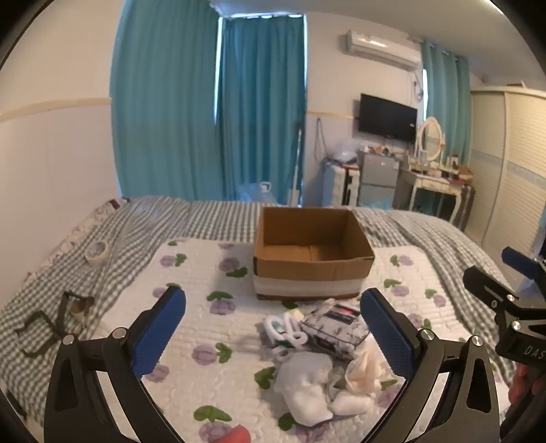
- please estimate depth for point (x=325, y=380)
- It's about 21.5 centimeters away.
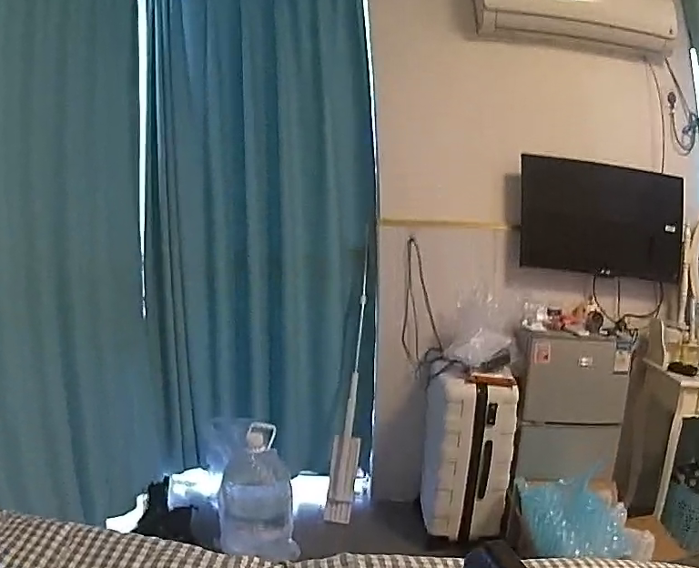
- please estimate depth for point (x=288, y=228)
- It's about 224.5 centimeters away.
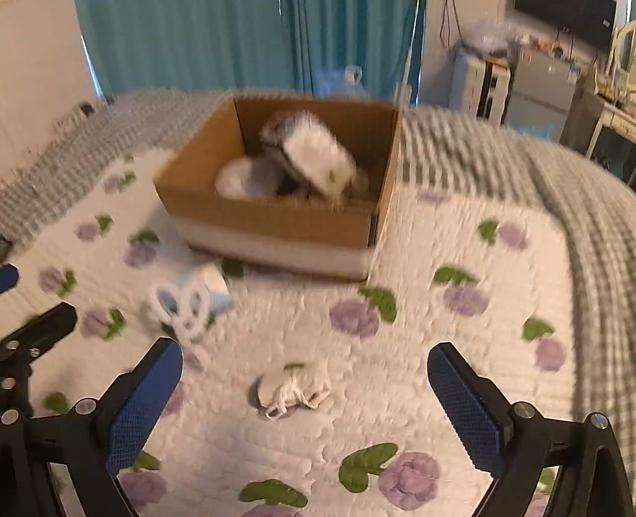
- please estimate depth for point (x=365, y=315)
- It's about 29.0 centimeters away.
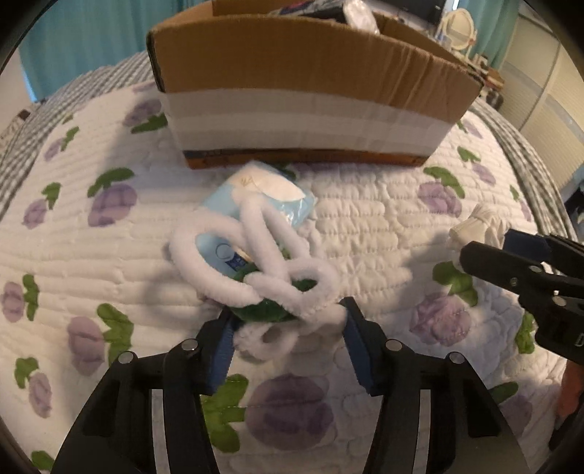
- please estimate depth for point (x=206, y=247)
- It's about 10.9 centimeters away.
